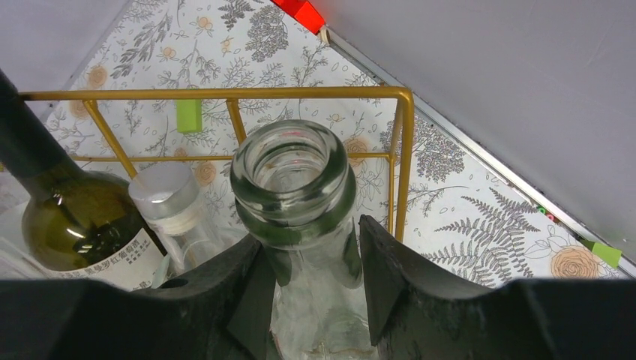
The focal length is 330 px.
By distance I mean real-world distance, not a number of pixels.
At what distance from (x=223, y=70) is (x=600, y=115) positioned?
358 mm

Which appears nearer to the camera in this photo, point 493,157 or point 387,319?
point 387,319

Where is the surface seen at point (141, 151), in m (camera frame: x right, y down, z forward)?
(-0.223, -0.040, 0.400)

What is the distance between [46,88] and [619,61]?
59.4 cm

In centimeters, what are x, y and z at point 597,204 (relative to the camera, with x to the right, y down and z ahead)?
(26.7, 2.0, 30.9)

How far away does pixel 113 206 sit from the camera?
0.696 ft

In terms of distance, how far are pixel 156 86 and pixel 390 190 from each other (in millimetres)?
312

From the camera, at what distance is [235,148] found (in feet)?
1.234

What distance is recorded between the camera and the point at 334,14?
38.3 centimetres

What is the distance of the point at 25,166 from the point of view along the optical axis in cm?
17.8

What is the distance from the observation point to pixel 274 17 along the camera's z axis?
377mm

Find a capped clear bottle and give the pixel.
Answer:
(166, 196)

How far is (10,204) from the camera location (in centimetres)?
23.2

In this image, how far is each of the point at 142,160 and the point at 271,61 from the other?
19.8 cm

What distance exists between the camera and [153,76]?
40.3 centimetres

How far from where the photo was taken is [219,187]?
37.7 centimetres

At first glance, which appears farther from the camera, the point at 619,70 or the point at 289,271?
the point at 619,70

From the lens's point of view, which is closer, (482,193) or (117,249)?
(117,249)
